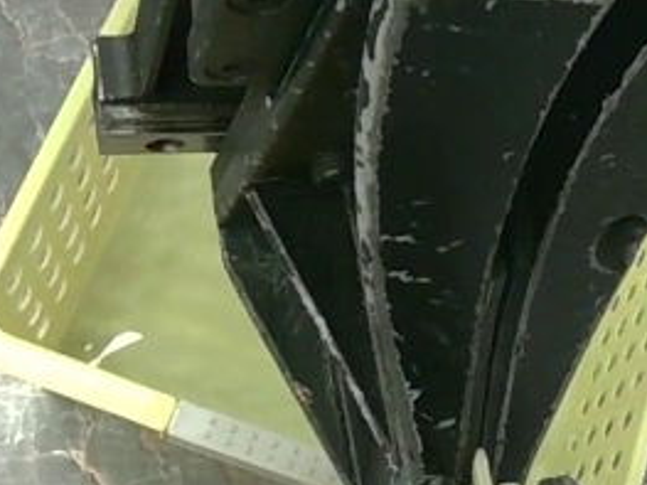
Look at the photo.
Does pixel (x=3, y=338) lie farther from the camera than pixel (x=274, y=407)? No.
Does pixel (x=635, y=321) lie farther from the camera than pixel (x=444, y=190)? Yes.
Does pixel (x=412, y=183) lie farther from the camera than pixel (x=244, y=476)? No.
